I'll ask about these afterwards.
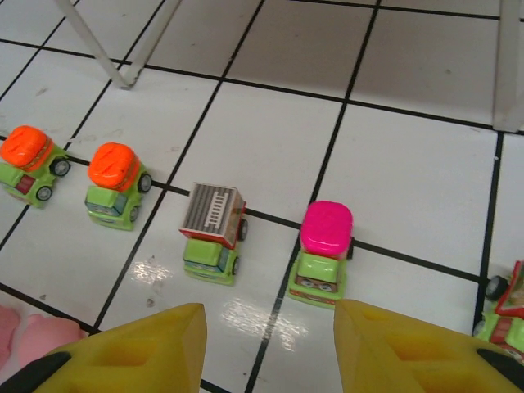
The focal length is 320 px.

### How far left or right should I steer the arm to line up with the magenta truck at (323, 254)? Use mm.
Right: 28 millimeters.

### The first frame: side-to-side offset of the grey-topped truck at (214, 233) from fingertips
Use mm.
Left: 27 millimeters.

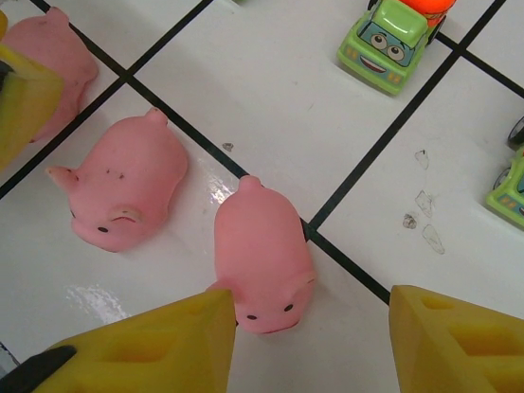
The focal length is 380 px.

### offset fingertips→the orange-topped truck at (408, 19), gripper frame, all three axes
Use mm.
Right: 34 millimeters; up: 61 millimeters; forward: 70 millimeters.

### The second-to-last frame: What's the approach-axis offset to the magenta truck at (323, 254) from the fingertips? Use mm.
~64 millimeters.

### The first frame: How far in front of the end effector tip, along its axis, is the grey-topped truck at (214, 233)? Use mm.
~74 millimeters.

